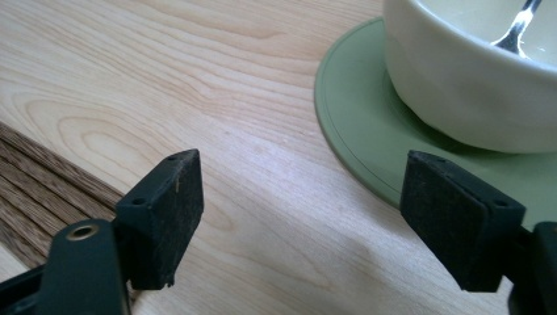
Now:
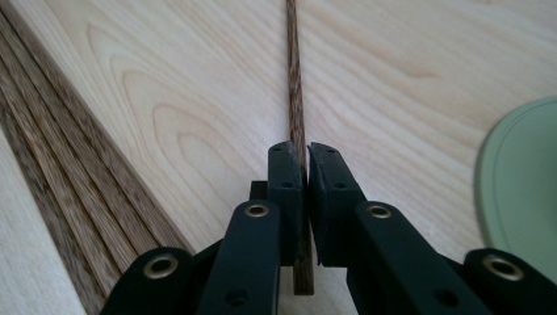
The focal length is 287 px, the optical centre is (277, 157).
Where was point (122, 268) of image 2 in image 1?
[55, 236]
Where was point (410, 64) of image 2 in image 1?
[260, 30]
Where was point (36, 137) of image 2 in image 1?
out of view
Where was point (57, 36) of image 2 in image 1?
out of view
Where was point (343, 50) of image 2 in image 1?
[205, 35]
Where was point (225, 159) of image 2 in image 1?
[122, 140]
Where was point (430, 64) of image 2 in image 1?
[275, 26]
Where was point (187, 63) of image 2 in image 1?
[79, 82]
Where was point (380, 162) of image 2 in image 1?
[242, 105]
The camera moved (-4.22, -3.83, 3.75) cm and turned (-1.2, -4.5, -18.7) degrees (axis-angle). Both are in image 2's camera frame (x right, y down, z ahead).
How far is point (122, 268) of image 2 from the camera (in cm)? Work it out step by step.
Match in image 1: (55, 236)
Lens distortion: small
Corrected for the turn = (55, 236) rotated by (1.2, 4.5, 18.7) degrees = (78, 158)
Parallax in y = 158 − 268 = -110 px
Pixels from centre = 158 − 157 = 1 px
Depth = (focal length × move down − pixels from centre × move ahead) / parallax = (287 × (-3.83) − 1 × 3.75) / (-110) = (-1099.21 − 3.75) / (-110) = -1102.96 / (-110) = 10.0 cm
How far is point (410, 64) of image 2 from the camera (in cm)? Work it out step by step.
Match in image 1: (260, 30)
Lens distortion: small
Corrected for the turn = (260, 30) rotated by (1.2, 4.5, 18.7) degrees = (325, 27)
Parallax in x = 325 − 410 = -85 px
Pixels from centre = 325 − 277 = 48 px
Depth = (focal length × move right − pixels from centre × move ahead) / parallax = (287 × (-4.22) − 48 × 3.75) / (-85) = (-1211.14 − 180) / (-85) = -1391.14 / (-85) = 16.4 cm
